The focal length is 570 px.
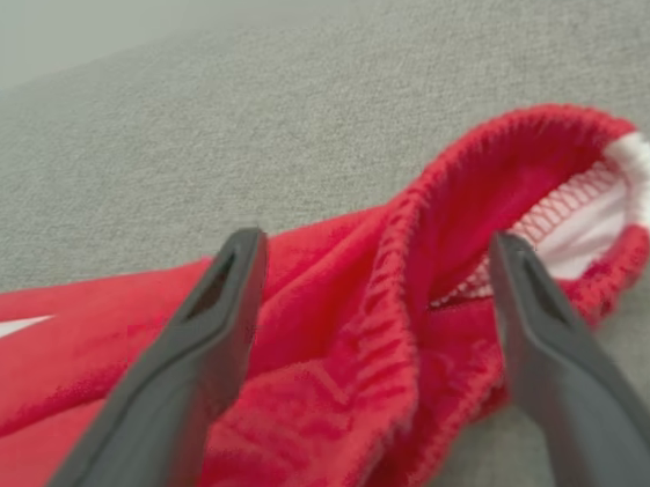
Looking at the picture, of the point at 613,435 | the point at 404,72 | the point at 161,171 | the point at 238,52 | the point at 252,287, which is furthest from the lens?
the point at 238,52

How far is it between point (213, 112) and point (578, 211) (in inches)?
7.09

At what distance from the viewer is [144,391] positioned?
76 mm

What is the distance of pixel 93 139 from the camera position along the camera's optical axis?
29.9 centimetres

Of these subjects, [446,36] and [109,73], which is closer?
[446,36]

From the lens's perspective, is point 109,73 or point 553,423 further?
point 109,73

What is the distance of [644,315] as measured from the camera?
0.358 ft

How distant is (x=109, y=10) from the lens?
0.75 m

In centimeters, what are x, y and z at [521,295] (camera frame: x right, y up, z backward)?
(3.1, -0.8, -8.7)

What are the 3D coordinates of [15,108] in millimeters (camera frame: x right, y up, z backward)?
(-218, 97, -420)

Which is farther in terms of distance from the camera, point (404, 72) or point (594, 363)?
point (404, 72)

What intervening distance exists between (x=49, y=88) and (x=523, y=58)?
0.35m

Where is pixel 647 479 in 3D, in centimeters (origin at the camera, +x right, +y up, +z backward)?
(3.5, -2.6, -6.0)

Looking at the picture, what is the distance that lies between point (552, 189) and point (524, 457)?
5.4 centimetres

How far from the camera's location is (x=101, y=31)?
0.79 meters

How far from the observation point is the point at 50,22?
80.5cm

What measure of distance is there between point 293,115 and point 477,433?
0.476ft

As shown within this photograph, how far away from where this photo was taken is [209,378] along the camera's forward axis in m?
0.08

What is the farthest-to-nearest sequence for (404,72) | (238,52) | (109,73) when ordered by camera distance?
(109,73) → (238,52) → (404,72)

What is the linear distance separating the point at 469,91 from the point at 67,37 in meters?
0.80

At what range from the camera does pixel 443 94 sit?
0.605ft

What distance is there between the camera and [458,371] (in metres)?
0.11

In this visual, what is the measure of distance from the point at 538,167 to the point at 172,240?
131mm
